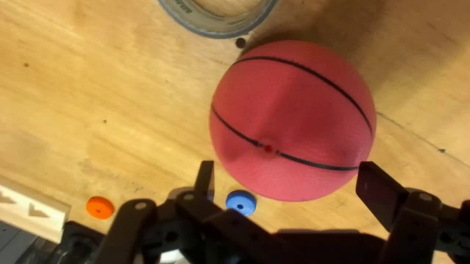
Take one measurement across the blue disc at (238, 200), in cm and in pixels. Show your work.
True size ≈ 3.7 cm
Edge pixels: (227, 196), (255, 207)
Apparent size = sqrt((255 - 227)^2 + (207 - 196)^2) = 30 px
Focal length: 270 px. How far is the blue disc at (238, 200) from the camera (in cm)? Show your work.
Depth = focal length * true size / apparent size = 270 * 3.7 / 30 = 33.3 cm
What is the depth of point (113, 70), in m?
0.271
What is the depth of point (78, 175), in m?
0.360
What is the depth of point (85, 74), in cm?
27.8
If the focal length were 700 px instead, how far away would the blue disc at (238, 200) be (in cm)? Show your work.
Depth = focal length * true size / apparent size = 700 * 3.7 / 30 = 86.3 cm
